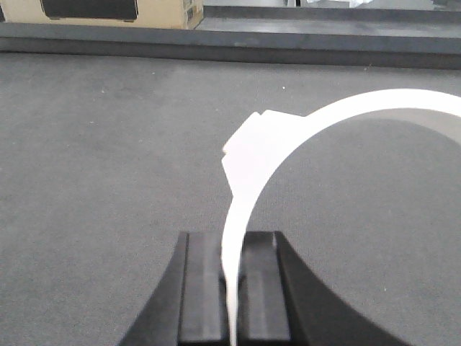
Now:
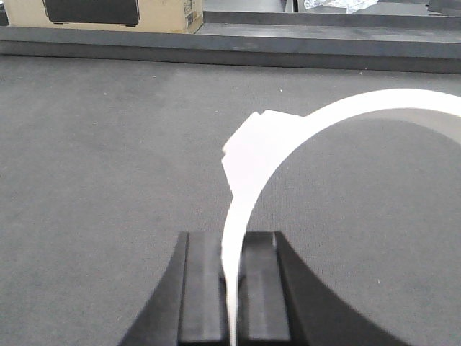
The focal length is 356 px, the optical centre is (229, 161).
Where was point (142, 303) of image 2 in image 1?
[141, 309]
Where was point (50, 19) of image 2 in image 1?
[47, 15]
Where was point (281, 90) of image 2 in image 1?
[283, 87]
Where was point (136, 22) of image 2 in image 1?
[134, 17]
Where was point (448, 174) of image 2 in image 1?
[455, 172]
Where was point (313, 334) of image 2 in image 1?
on the gripper
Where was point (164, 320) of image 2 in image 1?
on the gripper
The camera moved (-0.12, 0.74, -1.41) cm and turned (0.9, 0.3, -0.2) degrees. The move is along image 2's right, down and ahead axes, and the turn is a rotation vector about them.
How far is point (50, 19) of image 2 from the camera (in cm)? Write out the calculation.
In image 1: (47, 15)
Lens distortion: small
Without the rotation = (47, 15) rotated by (-0.9, -0.3, 0.2) degrees = (46, 20)
Parallax in x = 46 - 50 = -4 px, too small to triangulate
Estimated depth ≈ 99.6 cm
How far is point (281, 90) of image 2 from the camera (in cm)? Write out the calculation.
In image 1: (283, 87)
Lens distortion: small
Without the rotation = (283, 87) rotated by (-0.9, -0.3, 0.2) degrees = (281, 93)
Parallax in y = 93 - 90 = 3 px, too small to triangulate
Estimated depth ≈ 83.8 cm
